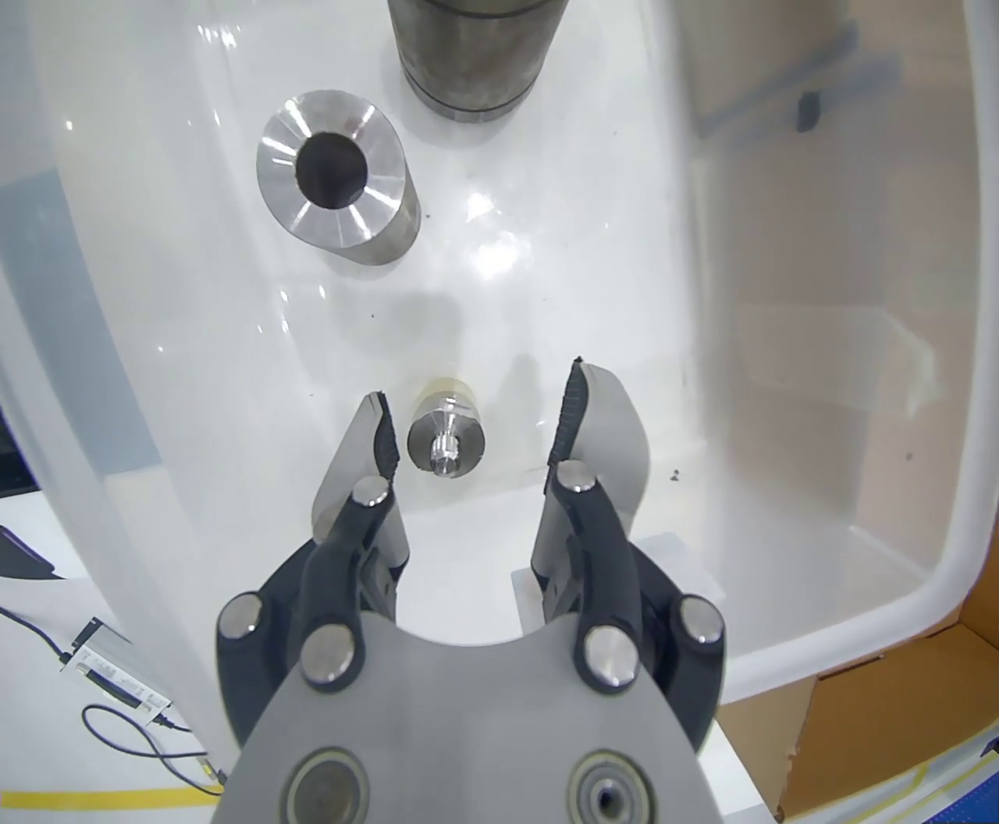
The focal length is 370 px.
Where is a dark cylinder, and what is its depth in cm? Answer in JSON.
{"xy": [476, 55], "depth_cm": 9.3}
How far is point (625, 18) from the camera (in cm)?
12.6
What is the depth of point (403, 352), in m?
0.15
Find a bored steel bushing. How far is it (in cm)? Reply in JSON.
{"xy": [336, 182], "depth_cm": 9.9}
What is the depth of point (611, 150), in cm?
13.9
